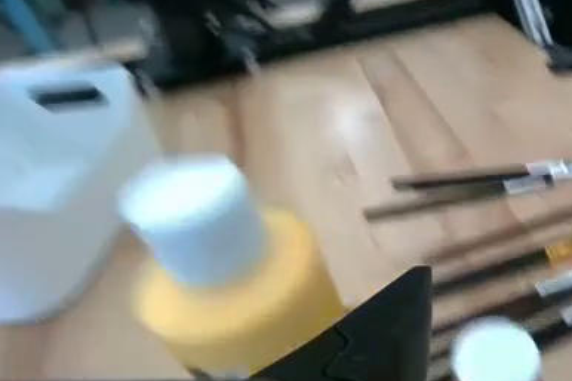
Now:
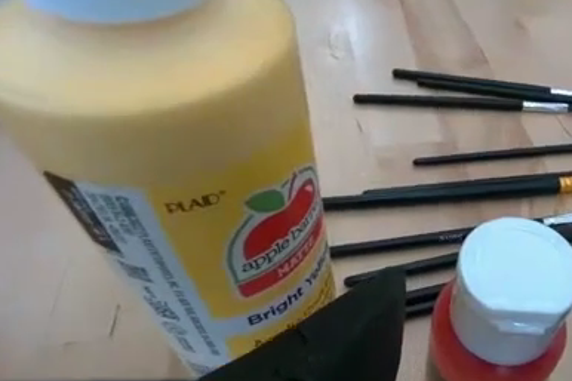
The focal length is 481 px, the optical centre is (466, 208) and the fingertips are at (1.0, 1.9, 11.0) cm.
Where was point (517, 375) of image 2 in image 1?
out of view
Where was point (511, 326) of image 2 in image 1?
out of view
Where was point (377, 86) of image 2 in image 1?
[380, 198]
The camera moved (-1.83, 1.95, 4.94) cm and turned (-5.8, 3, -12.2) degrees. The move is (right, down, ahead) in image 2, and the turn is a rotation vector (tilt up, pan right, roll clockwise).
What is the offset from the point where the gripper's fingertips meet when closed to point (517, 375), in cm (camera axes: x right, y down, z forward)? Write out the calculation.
Same point in image 1: out of view, so can't triangulate
Estimated depth ≈ 11.2 cm
Right of the camera = (x - centre x) × depth / focal length = (517 - 466) × 11.2 / 481 = 1.2 cm
Down from the camera = (y - centre y) × depth / focal length = (375 - 208) × 11.2 / 481 = 3.9 cm
Offset = (right, down, depth) - fingertips = (1.2, 3.9, 11.2) - (1.0, 1.9, 11.0) = (0.2, 2.0, 0.2) cm
Between the fingers? no
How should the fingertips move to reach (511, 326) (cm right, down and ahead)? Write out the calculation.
Same point in image 1: out of view, so can't triangulate
Estimated depth ≈ 9.7 cm
Right of the camera = (x - centre x) × depth / focal length = (511 - 466) × 9.7 / 481 = 0.9 cm
Down from the camera = (y - centre y) × depth / focal length = (326 - 208) × 9.7 / 481 = 2.4 cm
Offset = (right, down, depth) - fingertips = (0.9, 2.4, 9.7) - (1.0, 1.9, 11.0) = (-0.1, 0.5, -1.3) cm
Between the fingers? yes
